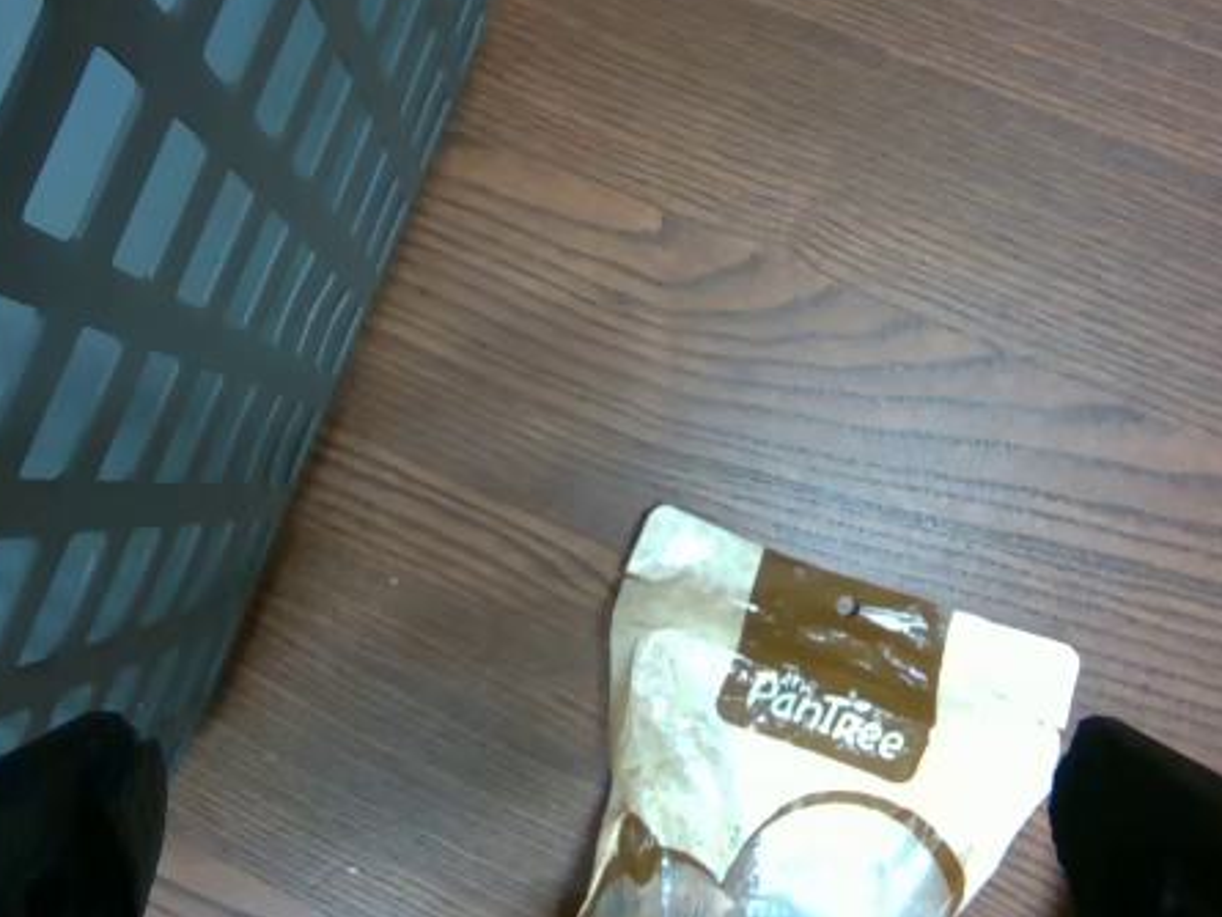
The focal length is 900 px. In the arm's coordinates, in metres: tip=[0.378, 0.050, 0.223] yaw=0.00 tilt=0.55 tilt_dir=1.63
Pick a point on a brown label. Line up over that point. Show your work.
Brown label: at (833, 682)
Spot straight below the gripper: (596, 607)
Error right in the image ≈ 0.081 m
Error up in the image ≈ -0.023 m
Image right, in the arm's axes = (cos(yaw), sin(yaw)) = (cos(0.00), sin(0.00)) = (1.000, 0.000)
Image up, in the arm's axes = (-sin(yaw), cos(yaw)) = (0.000, 1.000)
Move = error right × image right + error up × image up = 0.081 × (1.000, 0.000) + (-0.023) × (0.000, 1.000) = (0.081, -0.023) m
Target = tip + move = (0.378, 0.050) + (0.081, -0.023) = (0.459, 0.027) m
Length of the move = √(0.081² + (-0.023)²) = 0.084 m
Lined up to begin with (within 0.02 m)? 0.084 ≥ 0.02, so no
